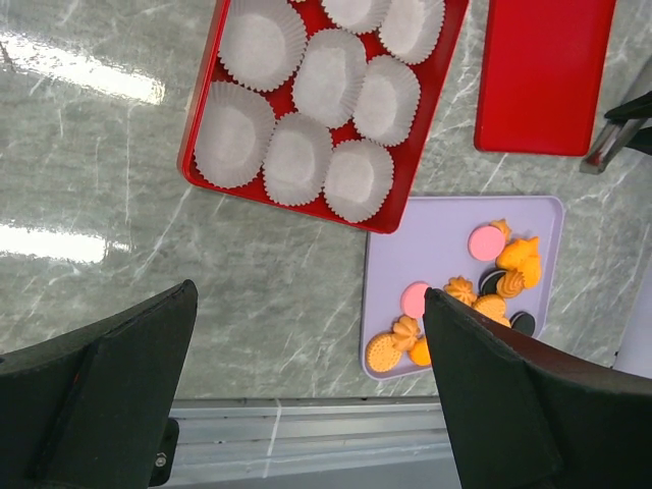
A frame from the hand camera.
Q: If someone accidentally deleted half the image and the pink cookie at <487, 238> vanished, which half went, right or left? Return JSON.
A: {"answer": "right"}
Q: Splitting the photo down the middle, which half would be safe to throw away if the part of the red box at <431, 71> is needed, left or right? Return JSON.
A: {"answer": "left"}
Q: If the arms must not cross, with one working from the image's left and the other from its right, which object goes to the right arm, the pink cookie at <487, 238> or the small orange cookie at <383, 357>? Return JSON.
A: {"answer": "the pink cookie"}
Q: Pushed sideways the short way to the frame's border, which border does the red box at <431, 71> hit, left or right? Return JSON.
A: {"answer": "right"}
